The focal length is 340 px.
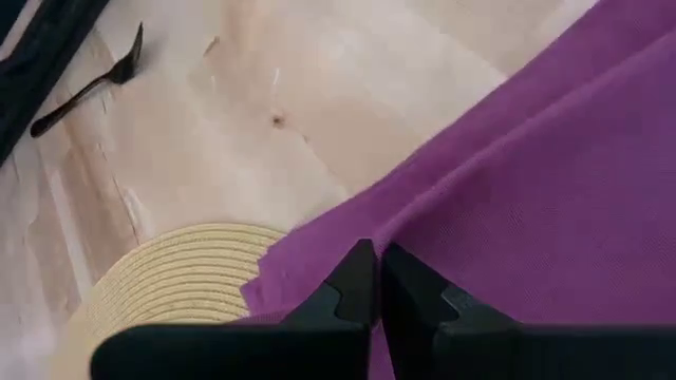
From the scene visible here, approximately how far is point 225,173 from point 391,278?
162 mm

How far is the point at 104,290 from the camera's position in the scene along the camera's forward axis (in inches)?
9.97

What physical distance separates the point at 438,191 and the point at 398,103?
5.2cm

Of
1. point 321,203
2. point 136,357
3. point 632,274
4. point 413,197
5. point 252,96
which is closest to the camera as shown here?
point 136,357

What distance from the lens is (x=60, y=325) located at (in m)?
0.276

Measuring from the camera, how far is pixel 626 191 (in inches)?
4.63

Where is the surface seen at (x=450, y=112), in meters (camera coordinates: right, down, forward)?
(0.051, -0.036, 0.157)

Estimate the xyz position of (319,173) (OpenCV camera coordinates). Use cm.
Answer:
(-1.0, -1.0, 18.5)

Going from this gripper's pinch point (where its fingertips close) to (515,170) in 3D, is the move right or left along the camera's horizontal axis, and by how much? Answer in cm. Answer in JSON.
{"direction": "right", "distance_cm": 5.9}

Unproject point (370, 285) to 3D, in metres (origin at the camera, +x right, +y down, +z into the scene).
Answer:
(0.007, 0.020, 0.073)

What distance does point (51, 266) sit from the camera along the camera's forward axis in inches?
11.81

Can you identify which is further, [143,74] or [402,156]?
[143,74]

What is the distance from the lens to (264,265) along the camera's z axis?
0.612 feet

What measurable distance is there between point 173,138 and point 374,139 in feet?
0.520

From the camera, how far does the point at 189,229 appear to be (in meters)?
0.222

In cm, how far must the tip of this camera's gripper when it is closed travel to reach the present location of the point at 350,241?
5.5

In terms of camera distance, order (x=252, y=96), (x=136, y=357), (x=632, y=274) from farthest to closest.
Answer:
1. (x=252, y=96)
2. (x=632, y=274)
3. (x=136, y=357)

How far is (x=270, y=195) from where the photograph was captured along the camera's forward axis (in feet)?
0.649

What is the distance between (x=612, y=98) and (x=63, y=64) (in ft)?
1.511

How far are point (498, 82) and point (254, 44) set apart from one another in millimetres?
156

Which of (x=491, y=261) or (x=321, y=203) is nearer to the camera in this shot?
(x=491, y=261)

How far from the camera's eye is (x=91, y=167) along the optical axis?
0.297 meters

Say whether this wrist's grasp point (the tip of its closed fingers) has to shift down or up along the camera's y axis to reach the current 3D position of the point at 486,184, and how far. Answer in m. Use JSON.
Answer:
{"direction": "up", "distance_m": 0.021}

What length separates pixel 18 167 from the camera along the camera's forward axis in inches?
14.54

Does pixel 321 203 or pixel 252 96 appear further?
pixel 252 96

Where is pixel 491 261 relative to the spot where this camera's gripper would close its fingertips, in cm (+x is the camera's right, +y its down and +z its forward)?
(4.9, 0.9, 2.5)

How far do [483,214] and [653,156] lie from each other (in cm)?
5.8
